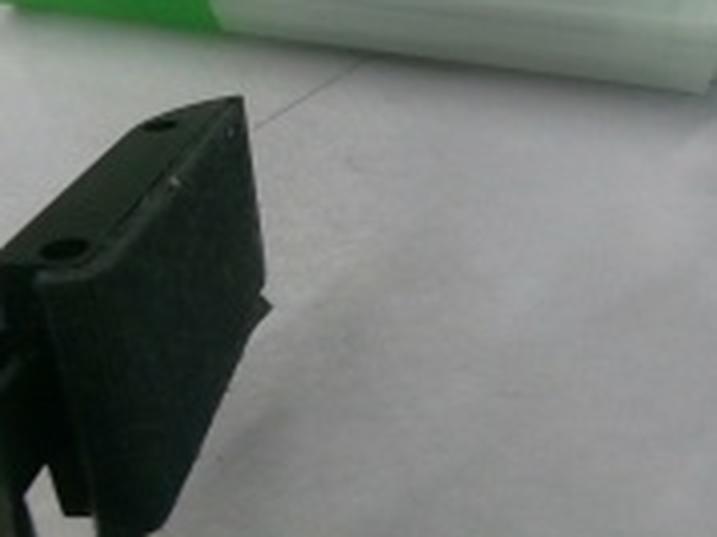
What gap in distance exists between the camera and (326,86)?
135 mm

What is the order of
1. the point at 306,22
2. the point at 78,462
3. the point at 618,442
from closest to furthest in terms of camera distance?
the point at 78,462 < the point at 618,442 < the point at 306,22

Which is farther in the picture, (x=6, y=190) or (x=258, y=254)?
(x=6, y=190)

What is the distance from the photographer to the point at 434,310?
0.118 meters

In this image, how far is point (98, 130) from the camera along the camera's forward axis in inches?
5.46

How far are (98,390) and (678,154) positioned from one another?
84mm

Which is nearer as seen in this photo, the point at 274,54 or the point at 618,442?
the point at 618,442

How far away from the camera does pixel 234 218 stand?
0.100 metres

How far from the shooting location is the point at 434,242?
122 millimetres

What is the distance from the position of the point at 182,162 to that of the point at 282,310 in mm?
37

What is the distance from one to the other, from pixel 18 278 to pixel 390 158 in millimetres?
63

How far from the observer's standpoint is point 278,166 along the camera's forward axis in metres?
0.131

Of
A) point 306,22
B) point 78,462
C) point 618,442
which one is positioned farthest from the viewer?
point 306,22

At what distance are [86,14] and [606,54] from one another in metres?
0.084

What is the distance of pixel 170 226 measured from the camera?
85 millimetres

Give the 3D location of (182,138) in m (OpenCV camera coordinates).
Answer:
(-0.018, -0.014, 0.094)

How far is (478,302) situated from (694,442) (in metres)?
0.033

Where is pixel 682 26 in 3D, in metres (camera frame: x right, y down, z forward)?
(0.045, -0.034, 0.114)

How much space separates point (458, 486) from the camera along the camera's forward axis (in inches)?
4.29

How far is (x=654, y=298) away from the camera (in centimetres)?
11.3

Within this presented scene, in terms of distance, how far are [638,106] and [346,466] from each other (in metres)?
0.066

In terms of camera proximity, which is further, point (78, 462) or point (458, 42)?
point (458, 42)

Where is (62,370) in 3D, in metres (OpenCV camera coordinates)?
(-0.024, 0.008, 0.077)
